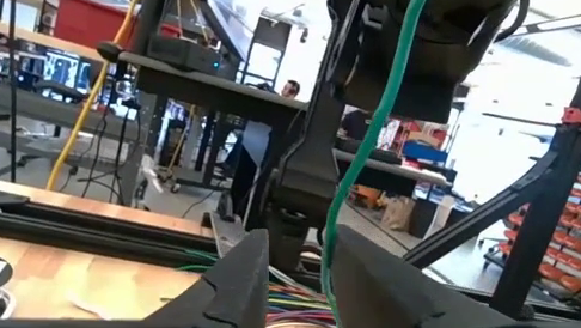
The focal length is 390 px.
Measure the point at x=185, y=127 to the point at x=483, y=323, straight line. Measure in m.
about 3.86m
Tell me the distance from the viewpoint to the point at x=77, y=301. Measure in m.
about 0.32m
Give me the range from the camera to the point at x=185, y=127. Measure in m.
about 3.75m
Camera-to-point at x=543, y=218 range in m?
about 0.57m
The point at x=245, y=156 vs the point at x=292, y=213: is the first one nearer the camera? Write 1 for yes and 0 for no.
0
